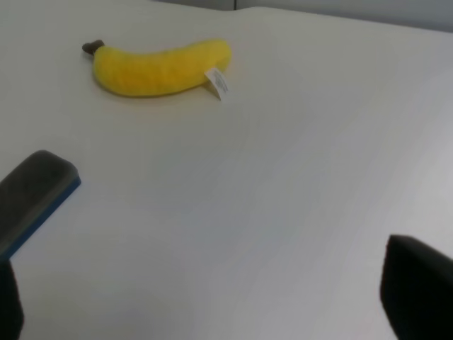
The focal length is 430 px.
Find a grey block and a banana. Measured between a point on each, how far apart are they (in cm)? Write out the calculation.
Grey block: at (32, 198), depth ≈ 39.5 cm
Banana: at (158, 68), depth ≈ 46.9 cm
Offset across the image ≈ 17.0 cm
Depth offset = 46.9 - 39.5 = 7.4 cm
Total distance = √(offset across the image² + depth offset²) = √(17.0² + 7.4²) = 18.5 cm
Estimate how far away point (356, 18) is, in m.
0.59
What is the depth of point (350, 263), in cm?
38.1
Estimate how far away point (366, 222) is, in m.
0.41
